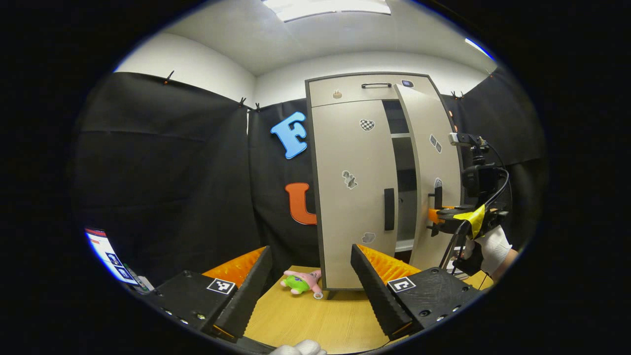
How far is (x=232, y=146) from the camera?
2.811 feet

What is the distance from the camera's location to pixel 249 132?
101.2 cm

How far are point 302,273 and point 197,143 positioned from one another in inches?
36.94

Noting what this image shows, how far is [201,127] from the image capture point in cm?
67.4

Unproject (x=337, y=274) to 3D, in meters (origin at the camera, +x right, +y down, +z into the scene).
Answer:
(0.089, 0.394, 0.481)

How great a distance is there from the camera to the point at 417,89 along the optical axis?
15.01 inches

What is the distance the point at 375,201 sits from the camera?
441 millimetres

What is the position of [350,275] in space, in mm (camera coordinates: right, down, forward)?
(137, 397, 467)

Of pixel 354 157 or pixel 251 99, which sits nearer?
pixel 354 157

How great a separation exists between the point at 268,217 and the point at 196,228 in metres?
0.479

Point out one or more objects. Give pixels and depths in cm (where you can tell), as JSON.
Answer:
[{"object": "tall beige shoe cabinet", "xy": [345, 197], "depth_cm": 46.3}, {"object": "light wooden table", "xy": [315, 320]}]

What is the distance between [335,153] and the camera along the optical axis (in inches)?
18.40

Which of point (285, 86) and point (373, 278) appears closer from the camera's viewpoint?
point (373, 278)

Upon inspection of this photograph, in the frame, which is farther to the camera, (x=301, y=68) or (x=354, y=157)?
(x=301, y=68)

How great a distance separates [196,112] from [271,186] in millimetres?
712

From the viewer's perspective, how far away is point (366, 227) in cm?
44.8

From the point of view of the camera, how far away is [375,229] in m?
0.441

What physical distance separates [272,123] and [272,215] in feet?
2.318
